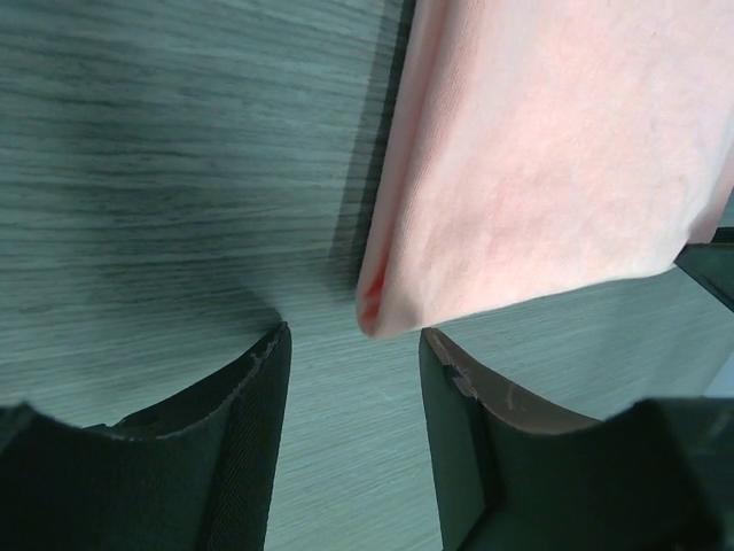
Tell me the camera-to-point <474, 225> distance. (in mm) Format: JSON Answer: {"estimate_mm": 153}
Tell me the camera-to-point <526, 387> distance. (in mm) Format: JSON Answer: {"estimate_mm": 285}
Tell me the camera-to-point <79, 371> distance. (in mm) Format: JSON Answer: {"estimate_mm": 119}
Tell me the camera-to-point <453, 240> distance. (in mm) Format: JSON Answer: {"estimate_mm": 150}
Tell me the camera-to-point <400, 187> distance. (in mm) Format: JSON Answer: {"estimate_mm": 135}
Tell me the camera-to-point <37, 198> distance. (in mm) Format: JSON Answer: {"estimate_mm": 95}
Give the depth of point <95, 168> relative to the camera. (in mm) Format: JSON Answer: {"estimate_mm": 98}
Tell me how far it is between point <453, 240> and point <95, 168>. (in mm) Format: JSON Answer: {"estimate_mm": 103}
